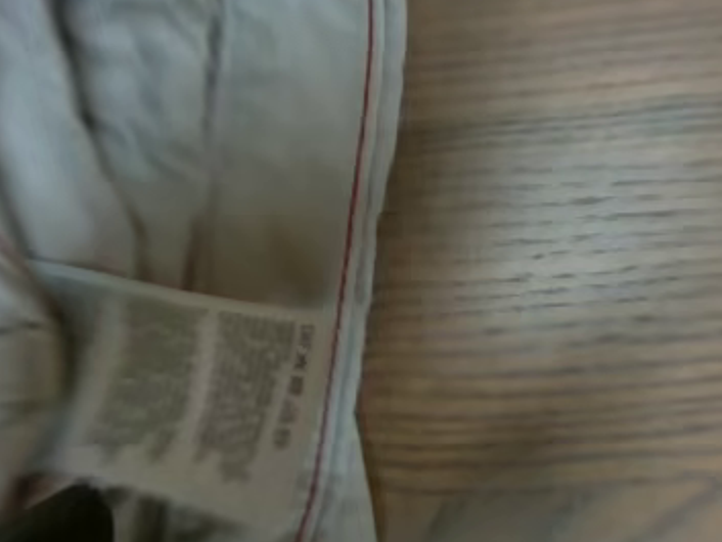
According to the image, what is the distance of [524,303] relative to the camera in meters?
0.155

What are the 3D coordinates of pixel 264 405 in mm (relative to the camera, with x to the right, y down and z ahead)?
(-22, 31, 155)

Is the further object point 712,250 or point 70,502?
point 712,250

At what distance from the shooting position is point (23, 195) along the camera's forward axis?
160mm

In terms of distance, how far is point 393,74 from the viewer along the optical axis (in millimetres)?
155

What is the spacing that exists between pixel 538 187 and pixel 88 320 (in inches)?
4.27

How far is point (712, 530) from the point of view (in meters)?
0.152

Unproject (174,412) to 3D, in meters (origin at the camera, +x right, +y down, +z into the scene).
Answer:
(-0.042, 0.033, 0.156)

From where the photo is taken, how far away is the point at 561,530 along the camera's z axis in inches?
6.20

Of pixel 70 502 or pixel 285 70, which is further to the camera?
pixel 285 70

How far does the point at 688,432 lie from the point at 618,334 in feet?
0.097

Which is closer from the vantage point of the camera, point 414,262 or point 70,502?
point 70,502

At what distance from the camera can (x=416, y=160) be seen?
156mm

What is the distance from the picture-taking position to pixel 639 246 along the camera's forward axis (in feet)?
0.494

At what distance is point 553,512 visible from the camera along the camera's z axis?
6.19 inches

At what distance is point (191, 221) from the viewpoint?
15.6 centimetres

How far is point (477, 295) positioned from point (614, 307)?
3.3 cm

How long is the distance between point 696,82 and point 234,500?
5.65 inches

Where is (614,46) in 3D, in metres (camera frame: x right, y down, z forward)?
(0.058, -0.052, 0.148)

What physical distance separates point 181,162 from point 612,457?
123 millimetres

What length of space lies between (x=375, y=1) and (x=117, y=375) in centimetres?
10.4
